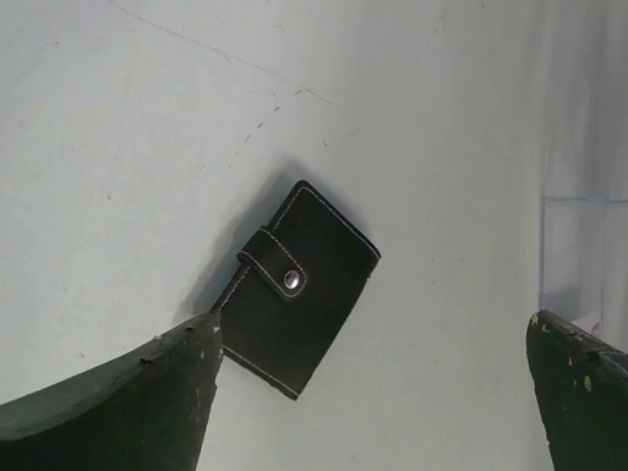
Prompt: Is the camera closer to the spot at 142,7 than to the spot at 163,443? Return a boolean.
Response: false

Prompt: Which sits closer to the camera, the spot at 611,209 or the spot at 492,82, in this frame?
Response: spot at 492,82

Prompt: How far off is the spot at 527,272 from whoever took this picture, in centimetres? Just the number.
Response: 47.8

Prompt: Is the distance from the camera to the spot at 47,143 greater than the distance to the spot at 535,98? Return a boolean.
Response: false

Prompt: How far apart are the spot at 535,98 and the spot at 611,209 in real space, point to point, in centimetres? Just the number.
Response: 21.1

Prompt: If you stretched a string from the spot at 163,443 straight to the spot at 142,7, how long would it be, in centimetres? Just the number.
Response: 21.6

Prompt: What's the 3D distance the spot at 47,143 to the spot at 527,272, in centimetres? Just the number.
Response: 40.2

